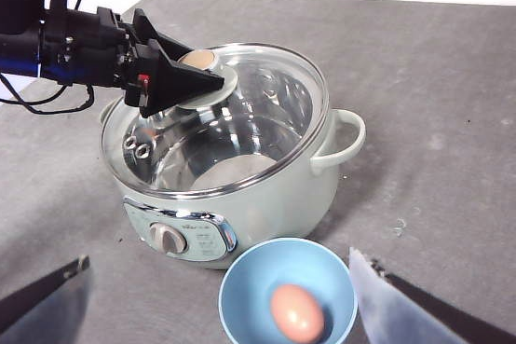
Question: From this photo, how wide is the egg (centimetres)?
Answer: 5.5 cm

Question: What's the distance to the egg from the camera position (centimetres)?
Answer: 36.8 cm

